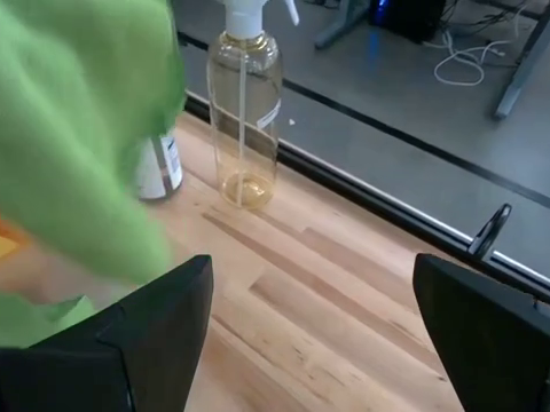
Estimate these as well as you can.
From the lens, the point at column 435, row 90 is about 227.2 cm away.
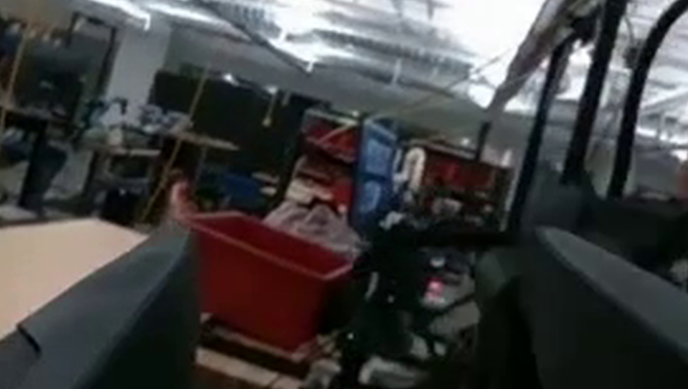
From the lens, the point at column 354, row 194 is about 337.9 cm away.
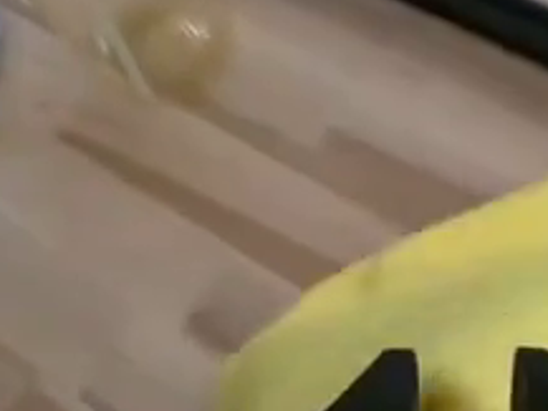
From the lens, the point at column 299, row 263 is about 35.8 cm away.
